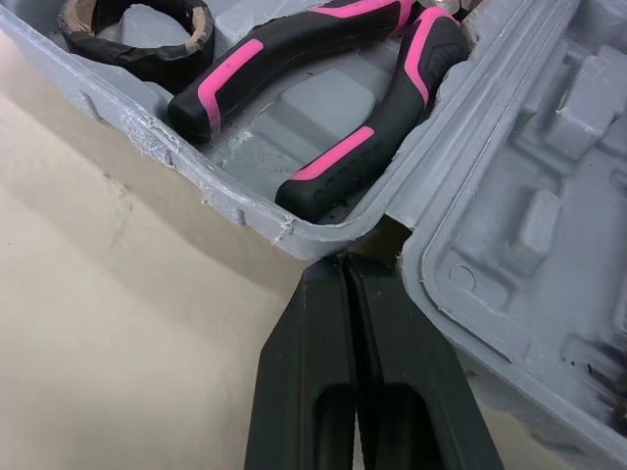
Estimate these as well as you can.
Prompt: Estimate how far from the lens the pliers located at (245, 69) is. Report lengths in cm.
Response: 10.5 centimeters

Prompt: Could you work out the distance between point (200, 56) and the pliers located at (245, 69) (cm)?
Response: 1.7 centimeters

Prompt: How far away from the viewer does point (161, 452) sit (cm)?
Response: 8.0 centimeters

Prompt: Measure point (112, 46) to point (274, 290), straight line. Report lengths in cm.
Response: 8.0 centimeters

